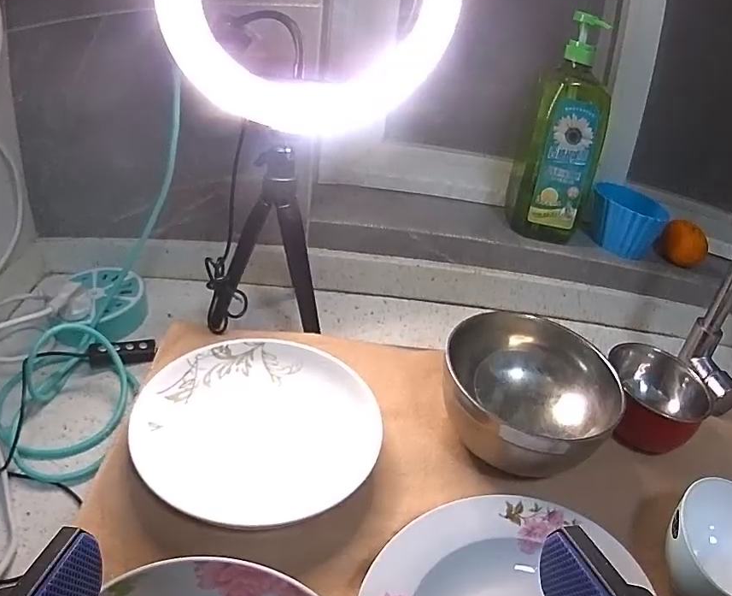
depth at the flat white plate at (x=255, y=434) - 14.8 inches
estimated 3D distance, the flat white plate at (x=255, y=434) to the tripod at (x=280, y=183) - 8.5 inches
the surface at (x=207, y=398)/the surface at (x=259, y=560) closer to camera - The surface at (x=259, y=560)
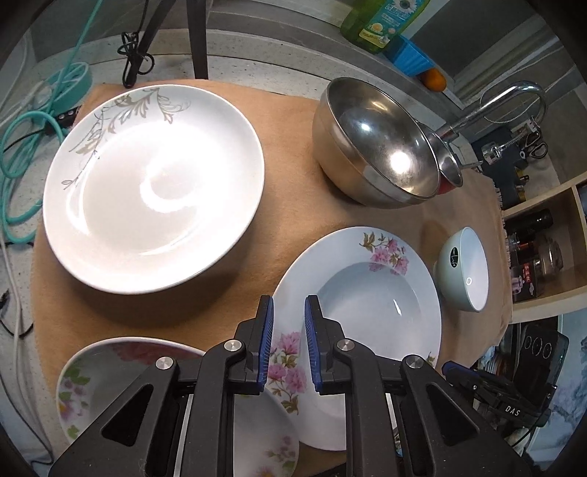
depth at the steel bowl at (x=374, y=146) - 8.7 inches
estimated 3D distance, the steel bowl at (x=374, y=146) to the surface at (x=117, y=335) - 11.6 inches
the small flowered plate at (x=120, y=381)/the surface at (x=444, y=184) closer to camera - The small flowered plate at (x=120, y=381)
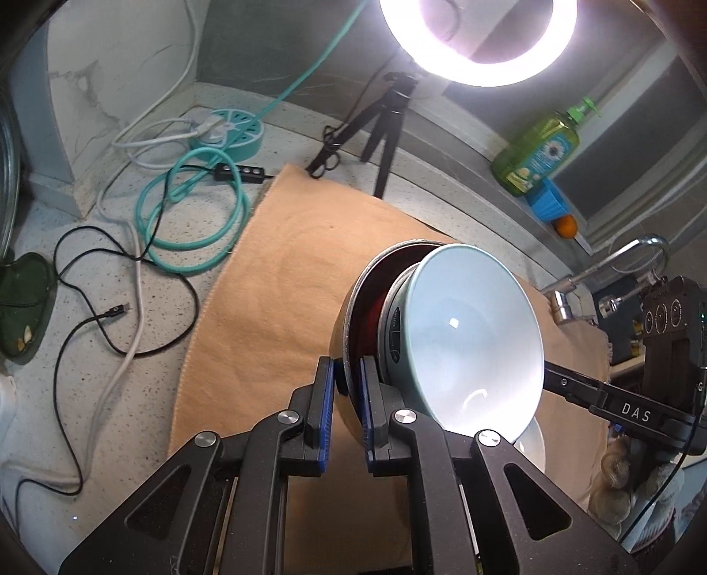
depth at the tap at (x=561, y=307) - 16.4 inches
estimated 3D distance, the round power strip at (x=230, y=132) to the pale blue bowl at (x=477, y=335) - 15.4 inches
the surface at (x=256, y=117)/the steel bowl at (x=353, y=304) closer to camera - The steel bowl at (x=353, y=304)
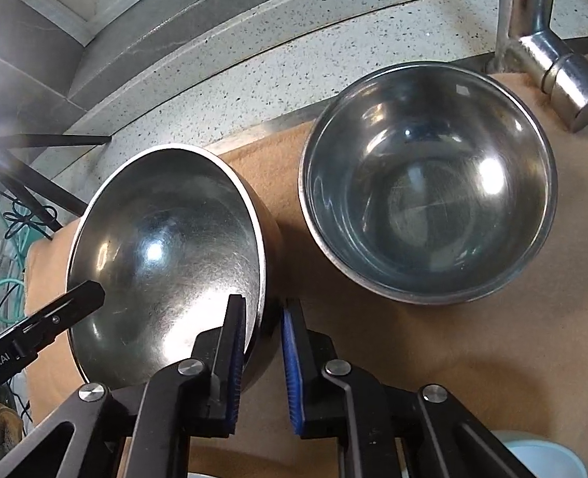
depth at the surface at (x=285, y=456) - 6.1 inches
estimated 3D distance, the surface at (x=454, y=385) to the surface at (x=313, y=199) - 4.6 inches
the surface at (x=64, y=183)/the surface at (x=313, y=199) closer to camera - The surface at (x=313, y=199)
